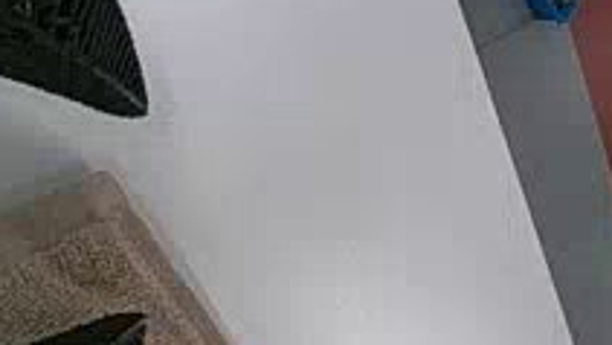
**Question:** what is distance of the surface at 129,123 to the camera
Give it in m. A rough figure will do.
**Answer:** 0.24 meters or so.

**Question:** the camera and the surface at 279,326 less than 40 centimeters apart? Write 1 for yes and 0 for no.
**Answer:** 1

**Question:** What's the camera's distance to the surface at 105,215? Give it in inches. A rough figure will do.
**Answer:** About 9 inches from the camera.

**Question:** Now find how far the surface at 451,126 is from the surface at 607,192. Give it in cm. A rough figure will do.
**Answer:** Looks like 189 centimeters.

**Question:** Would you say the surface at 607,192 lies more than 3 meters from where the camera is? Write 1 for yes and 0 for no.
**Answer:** 0

